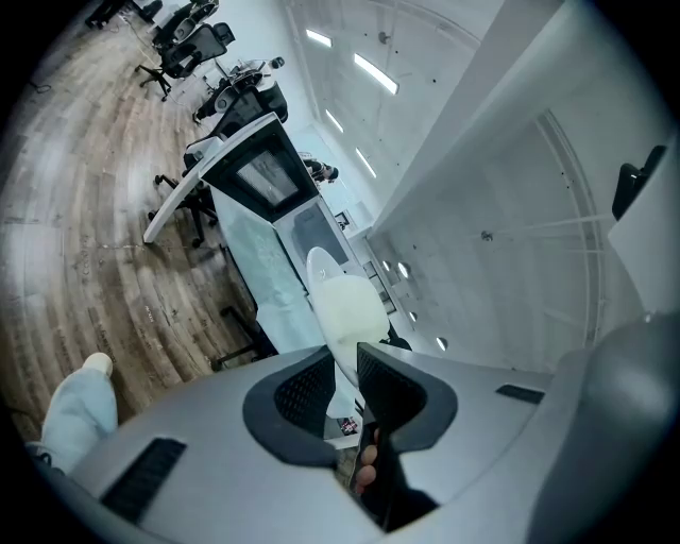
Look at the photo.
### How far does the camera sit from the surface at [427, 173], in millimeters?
The surface at [427, 173] sits about 1551 millimeters away.

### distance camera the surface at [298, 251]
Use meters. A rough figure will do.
Looks like 0.64 meters.

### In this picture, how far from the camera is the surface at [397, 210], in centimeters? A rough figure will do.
I'd estimate 312 centimeters.

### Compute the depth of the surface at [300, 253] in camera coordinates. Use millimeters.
About 636 millimeters.

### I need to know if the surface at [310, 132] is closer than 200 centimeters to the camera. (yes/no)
No.

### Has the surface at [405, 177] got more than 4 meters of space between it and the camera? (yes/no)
No.

